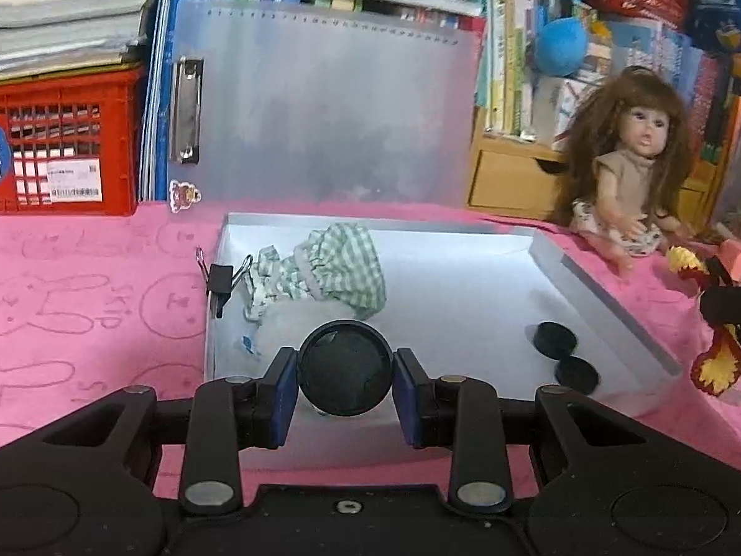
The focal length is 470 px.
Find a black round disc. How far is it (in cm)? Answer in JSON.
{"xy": [345, 376], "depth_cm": 13.4}
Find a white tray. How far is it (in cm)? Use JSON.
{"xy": [608, 300], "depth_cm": 33.0}
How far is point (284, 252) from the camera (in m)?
0.39
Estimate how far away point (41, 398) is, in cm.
20.5
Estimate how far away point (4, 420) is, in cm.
18.4
